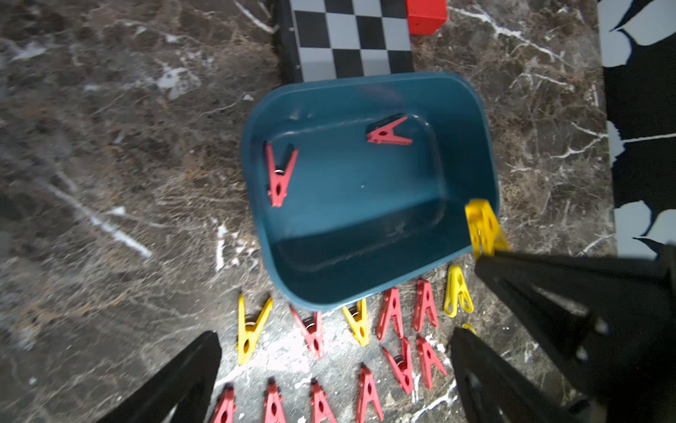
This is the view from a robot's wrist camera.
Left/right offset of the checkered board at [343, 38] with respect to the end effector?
right 1.2cm
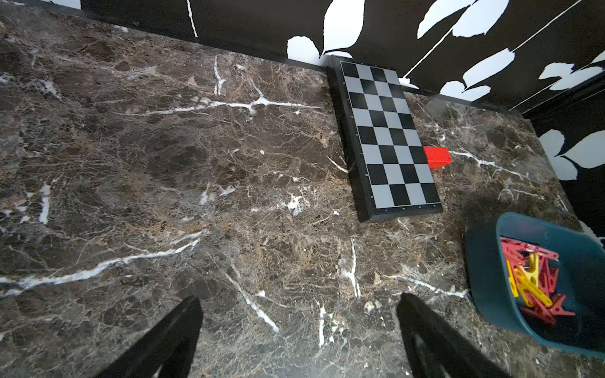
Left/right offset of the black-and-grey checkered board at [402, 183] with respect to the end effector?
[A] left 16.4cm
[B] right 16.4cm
[B] right 16.4cm
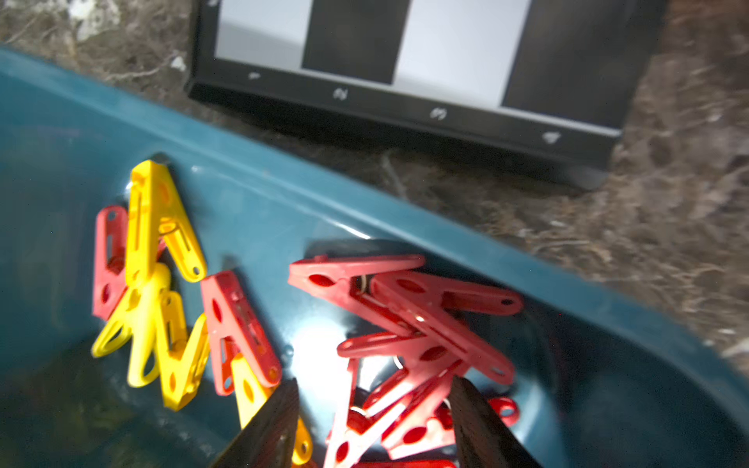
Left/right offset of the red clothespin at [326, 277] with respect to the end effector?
left 1.9cm
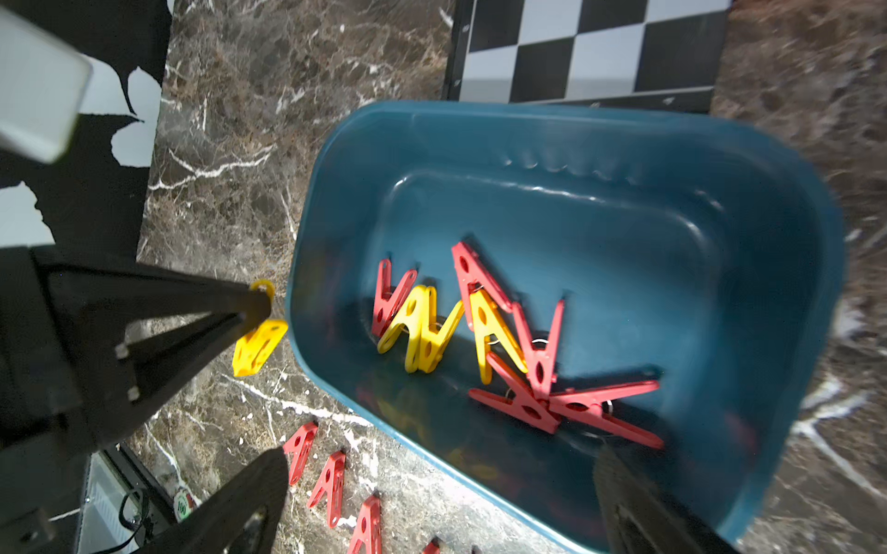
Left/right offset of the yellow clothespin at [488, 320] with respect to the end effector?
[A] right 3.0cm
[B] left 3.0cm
[A] right 3.0cm
